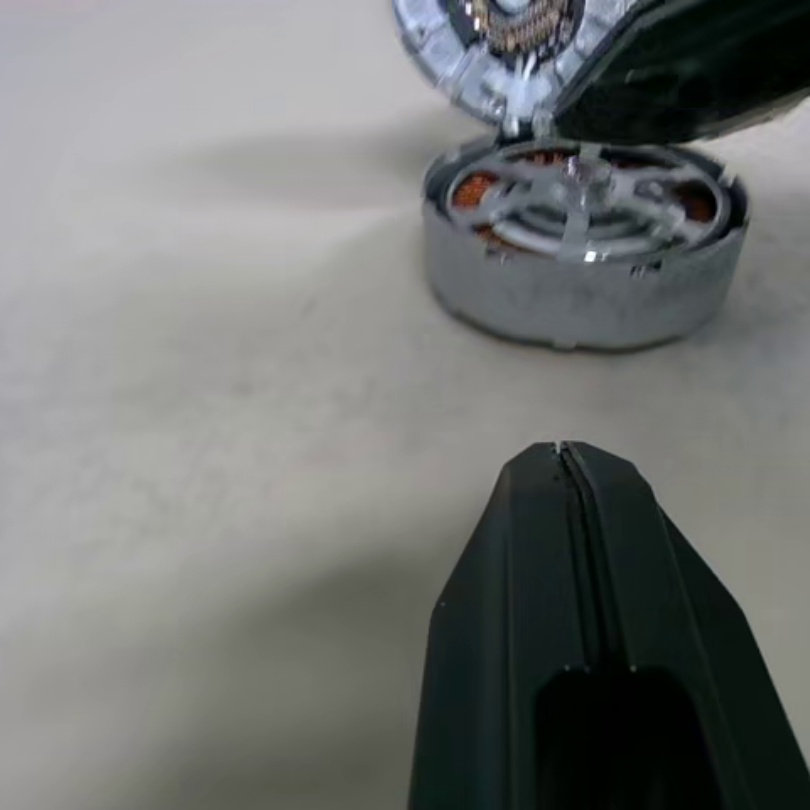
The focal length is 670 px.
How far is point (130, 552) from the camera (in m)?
0.13
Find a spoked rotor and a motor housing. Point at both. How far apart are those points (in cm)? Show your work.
Spoked rotor: pixel (586, 189), depth ~ 19.0 cm
Motor housing: pixel (571, 302), depth ~ 16.6 cm
Difference in the image plane ~ 3.7 cm
Depth difference = 19.0 - 16.6 = 2.4 cm
Total distance = sqrt(difference in the image plane**2 + depth difference**2) = sqrt(3.7**2 + 2.4**2) = 4.4 cm
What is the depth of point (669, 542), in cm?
7.1
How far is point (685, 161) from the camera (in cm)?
20.5
